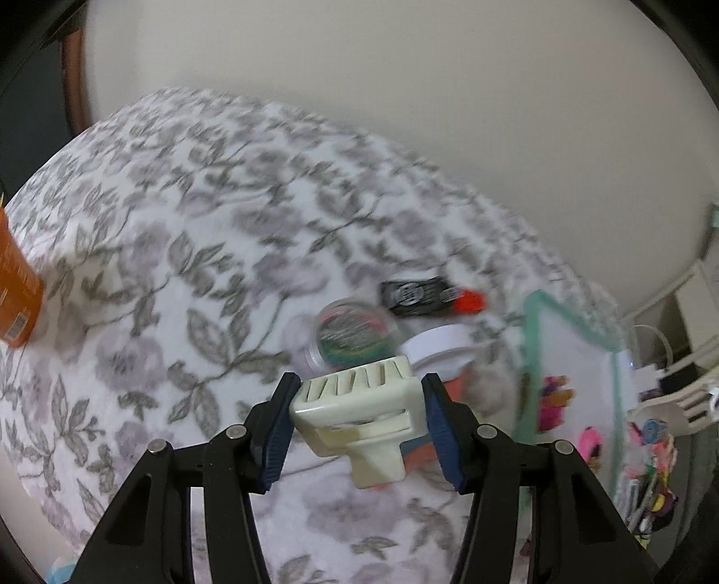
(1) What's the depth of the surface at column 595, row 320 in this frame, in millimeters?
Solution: 372 millimeters
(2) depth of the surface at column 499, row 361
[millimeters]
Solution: 265 millimeters
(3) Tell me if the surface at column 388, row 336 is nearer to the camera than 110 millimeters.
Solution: no
